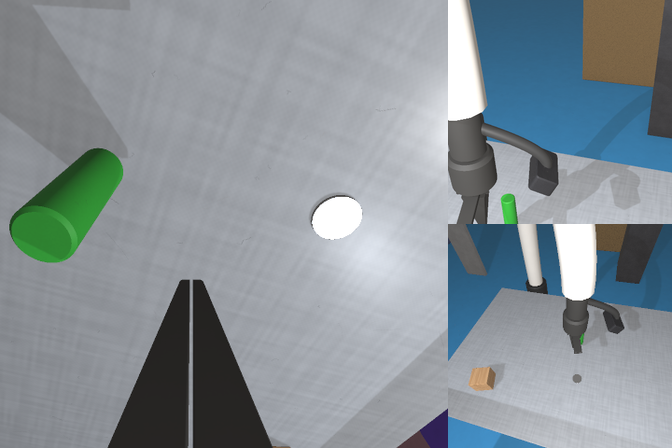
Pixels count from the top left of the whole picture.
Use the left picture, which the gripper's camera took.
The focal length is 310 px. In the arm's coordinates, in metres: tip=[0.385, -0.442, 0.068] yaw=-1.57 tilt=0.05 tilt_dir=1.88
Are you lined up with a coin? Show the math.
Coin: pixel (336, 217)
Going straight down, the gripper lands at: (195, 220)
Offset right in the image ≈ 0.073 m
Offset up in the image ≈ 0.006 m
Image right, in the arm's axes = (cos(yaw), sin(yaw)) = (cos(-1.57), sin(-1.57)) = (0.001, -1.000)
Image up, in the arm's axes = (-sin(yaw), cos(yaw)) = (1.000, 0.001)
Move = offset right × image right + offset up × image up = 0.073 × (0.001, -1.000) + 0.006 × (1.000, 0.001) = (0.006, -0.073) m
Target = tip + move = (0.385, -0.442) + (0.006, -0.073) = (0.391, -0.515) m
Length of the move = √(0.006² + (-0.073)²) = 0.073 m
Lined up (within 0.02 m)? 0.073 ≥ 0.02, so no
